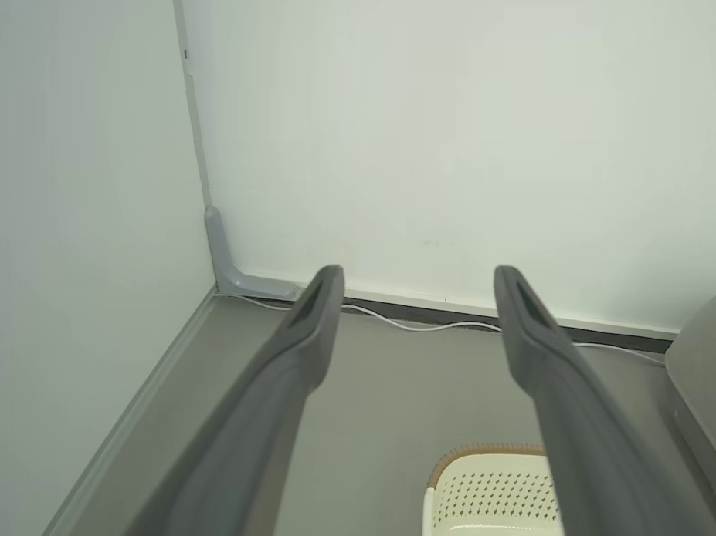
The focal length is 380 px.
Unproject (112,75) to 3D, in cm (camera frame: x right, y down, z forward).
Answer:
(-26.2, -20.7, 41.8)

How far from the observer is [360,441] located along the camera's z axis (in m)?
0.566

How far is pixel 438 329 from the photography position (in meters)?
0.755

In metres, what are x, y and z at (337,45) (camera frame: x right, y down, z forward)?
(-0.028, -0.309, 0.514)

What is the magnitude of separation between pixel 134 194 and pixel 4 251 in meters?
0.170

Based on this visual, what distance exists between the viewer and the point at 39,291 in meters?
0.373

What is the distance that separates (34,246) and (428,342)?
587 millimetres

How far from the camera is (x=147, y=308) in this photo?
544mm

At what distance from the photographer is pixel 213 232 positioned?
678 mm

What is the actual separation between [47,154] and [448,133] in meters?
0.476

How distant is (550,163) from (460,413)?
17.03 inches

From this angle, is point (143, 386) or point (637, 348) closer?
point (143, 386)

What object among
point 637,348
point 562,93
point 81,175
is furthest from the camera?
point 637,348

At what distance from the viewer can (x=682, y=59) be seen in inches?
17.54

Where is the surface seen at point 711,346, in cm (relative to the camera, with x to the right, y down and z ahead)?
(52.4, 11.9, 48.9)

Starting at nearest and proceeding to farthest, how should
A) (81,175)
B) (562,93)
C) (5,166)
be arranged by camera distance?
(5,166) < (81,175) < (562,93)

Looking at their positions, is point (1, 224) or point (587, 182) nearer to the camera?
point (1, 224)

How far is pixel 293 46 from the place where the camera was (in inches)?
20.61

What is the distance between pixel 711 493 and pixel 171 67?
986 millimetres

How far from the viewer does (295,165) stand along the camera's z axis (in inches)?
24.62

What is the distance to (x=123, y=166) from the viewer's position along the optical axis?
459 mm

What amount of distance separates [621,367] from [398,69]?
27.31 inches
